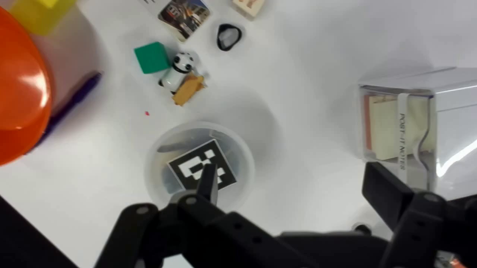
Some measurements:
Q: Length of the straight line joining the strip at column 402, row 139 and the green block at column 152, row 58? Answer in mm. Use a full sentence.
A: As the crow flies, the strip at column 402, row 139 to the green block at column 152, row 58 is 286 mm.
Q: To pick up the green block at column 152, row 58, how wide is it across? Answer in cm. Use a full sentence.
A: The width of the green block at column 152, row 58 is 3.4 cm.
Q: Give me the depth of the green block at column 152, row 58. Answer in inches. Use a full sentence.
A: The green block at column 152, row 58 sits 12.4 in from the camera.
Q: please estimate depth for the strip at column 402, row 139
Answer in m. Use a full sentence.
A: Looking through the camera, the strip at column 402, row 139 is about 0.281 m away.
